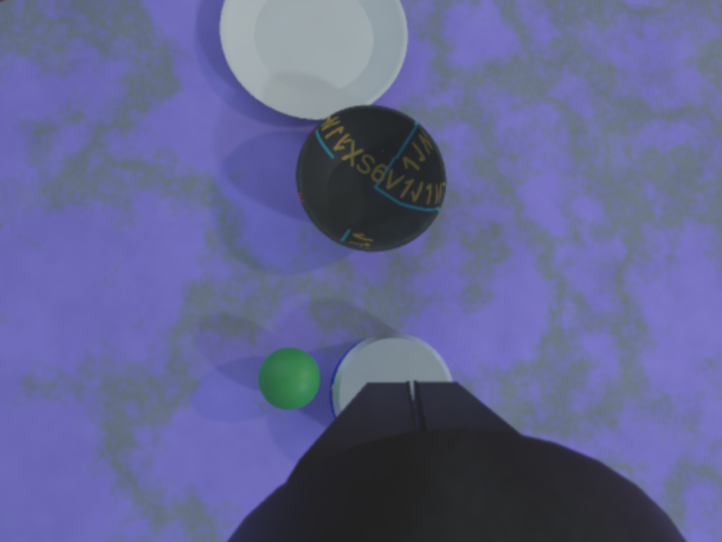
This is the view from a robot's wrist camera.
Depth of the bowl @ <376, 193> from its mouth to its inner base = 3.9 cm
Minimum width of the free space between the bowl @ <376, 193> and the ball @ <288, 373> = 7.8 cm
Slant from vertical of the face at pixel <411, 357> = 90°
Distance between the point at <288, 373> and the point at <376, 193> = 15.5 cm
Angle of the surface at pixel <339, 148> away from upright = 41°
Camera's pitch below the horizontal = 79°
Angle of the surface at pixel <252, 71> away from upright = 66°
